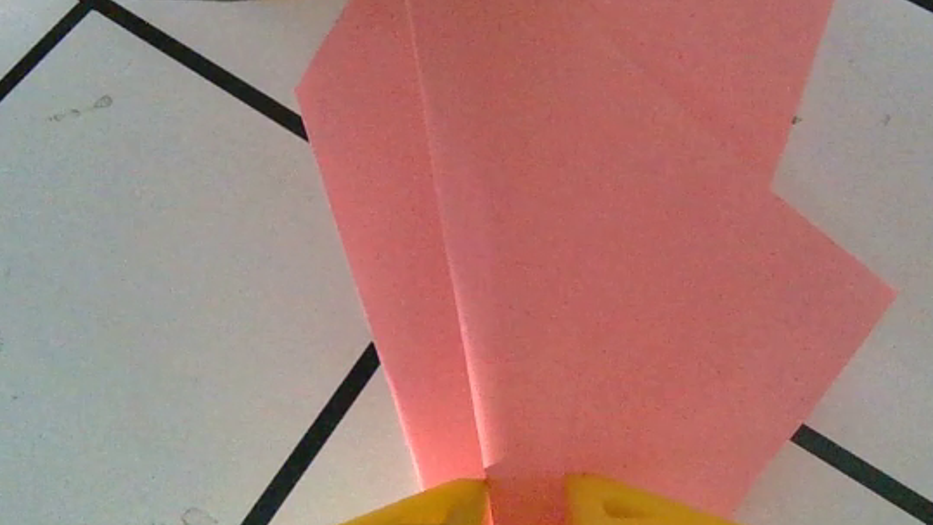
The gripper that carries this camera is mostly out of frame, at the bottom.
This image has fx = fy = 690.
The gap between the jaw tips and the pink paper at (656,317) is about 4.6 cm.
